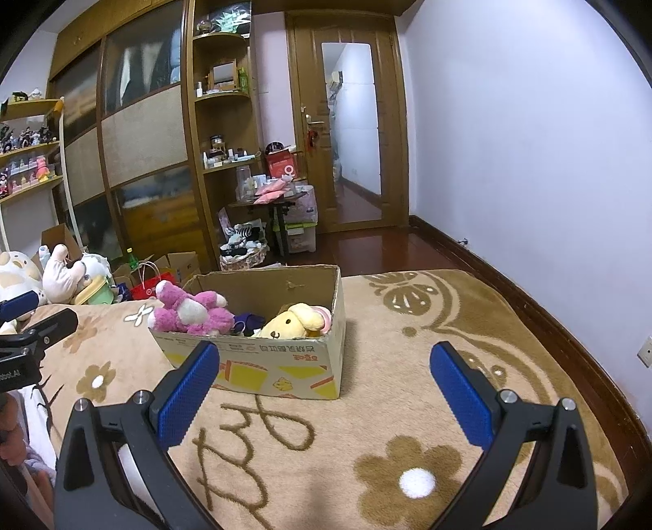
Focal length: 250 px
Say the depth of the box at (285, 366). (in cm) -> It's 25 cm away.
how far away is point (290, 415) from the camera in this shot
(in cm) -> 27 cm, roughly.
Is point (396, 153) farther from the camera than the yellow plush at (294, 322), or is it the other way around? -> Point (396, 153) lies farther out.
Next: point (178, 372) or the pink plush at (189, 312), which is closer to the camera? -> Point (178, 372) is nearer the lens.
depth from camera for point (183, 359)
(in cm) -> 28 cm or so.
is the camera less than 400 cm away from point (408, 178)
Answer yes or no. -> yes
